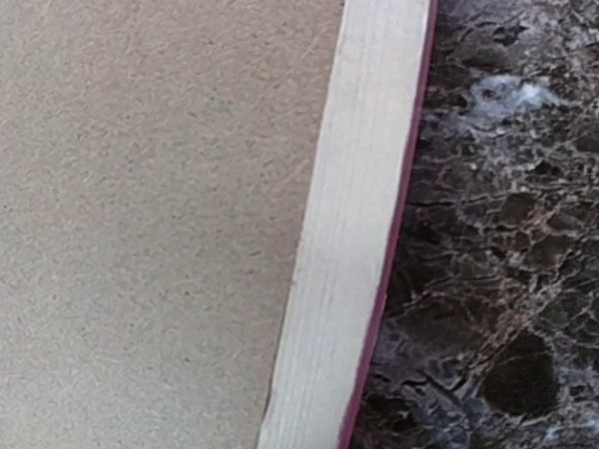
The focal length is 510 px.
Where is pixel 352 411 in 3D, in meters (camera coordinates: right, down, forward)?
(0.010, 0.036, 0.093)

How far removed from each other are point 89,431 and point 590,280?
0.118 m

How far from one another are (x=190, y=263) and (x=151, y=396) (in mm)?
32

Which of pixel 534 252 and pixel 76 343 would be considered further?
pixel 76 343

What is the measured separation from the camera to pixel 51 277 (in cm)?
11.5

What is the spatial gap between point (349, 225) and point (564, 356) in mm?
50

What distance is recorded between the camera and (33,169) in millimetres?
117

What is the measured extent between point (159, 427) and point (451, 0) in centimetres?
11.2

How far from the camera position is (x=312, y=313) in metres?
0.096

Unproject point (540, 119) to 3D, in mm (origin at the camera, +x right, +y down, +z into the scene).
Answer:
(47, -21, 90)

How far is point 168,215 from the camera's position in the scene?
0.108 meters

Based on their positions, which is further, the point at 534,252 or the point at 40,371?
the point at 40,371

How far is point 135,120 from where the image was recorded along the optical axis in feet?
0.362

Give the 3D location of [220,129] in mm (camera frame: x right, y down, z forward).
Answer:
(-17, -20, 106)

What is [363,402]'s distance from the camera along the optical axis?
0.323ft

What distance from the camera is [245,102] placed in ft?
0.344

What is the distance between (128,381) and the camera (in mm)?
108

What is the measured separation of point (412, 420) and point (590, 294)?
4.4 centimetres

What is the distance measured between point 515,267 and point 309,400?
0.047 m

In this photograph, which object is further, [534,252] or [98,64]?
[98,64]

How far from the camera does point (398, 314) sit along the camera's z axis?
0.318 feet
